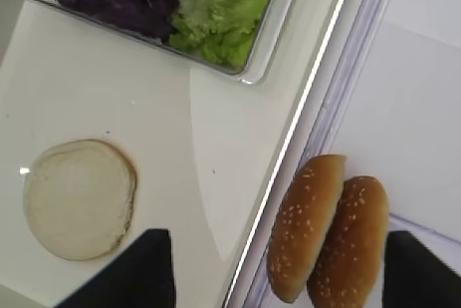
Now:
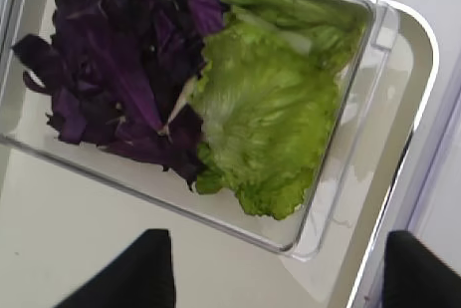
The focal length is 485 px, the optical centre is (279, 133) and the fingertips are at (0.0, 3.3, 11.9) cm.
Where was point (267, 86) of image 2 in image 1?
out of view
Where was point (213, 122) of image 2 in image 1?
out of view
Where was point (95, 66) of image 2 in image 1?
out of view
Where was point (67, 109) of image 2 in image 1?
out of view
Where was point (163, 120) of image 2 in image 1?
out of view
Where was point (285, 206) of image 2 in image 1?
[240, 60]
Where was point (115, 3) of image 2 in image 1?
out of view
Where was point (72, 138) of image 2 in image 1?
[70, 1]
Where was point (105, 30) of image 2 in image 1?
out of view
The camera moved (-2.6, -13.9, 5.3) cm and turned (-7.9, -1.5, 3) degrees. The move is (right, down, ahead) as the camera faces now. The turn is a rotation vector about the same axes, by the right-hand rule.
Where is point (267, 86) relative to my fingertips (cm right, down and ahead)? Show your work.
Match in image 1: out of view, so can't triangulate
Estimated depth ≈ 25.6 cm
Right of the camera = (x - centre x) × depth / focal length = (267 - 279) × 25.6 / 485 = -0.6 cm
Down from the camera = (y - centre y) × depth / focal length = (86 - 133) × 25.6 / 485 = -2.5 cm
Offset = (right, down, depth) - fingertips = (-0.6, -2.5, 25.6) - (0.0, 3.3, 11.9) = (-0.6, -5.8, 13.7) cm
Would closing now pinch that exact spot? no
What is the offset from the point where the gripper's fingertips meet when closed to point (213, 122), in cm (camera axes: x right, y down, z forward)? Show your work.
Match in image 1: out of view, so can't triangulate
Estimated depth ≈ 27.8 cm
Right of the camera = (x - centre x) × depth / focal length = (213 - 279) × 27.8 / 485 = -3.8 cm
Down from the camera = (y - centre y) × depth / focal length = (122 - 133) × 27.8 / 485 = -0.6 cm
Offset = (right, down, depth) - fingertips = (-3.8, -0.6, 27.8) - (0.0, 3.3, 11.9) = (-3.8, -3.9, 15.9) cm
Would closing now pinch that exact spot? no
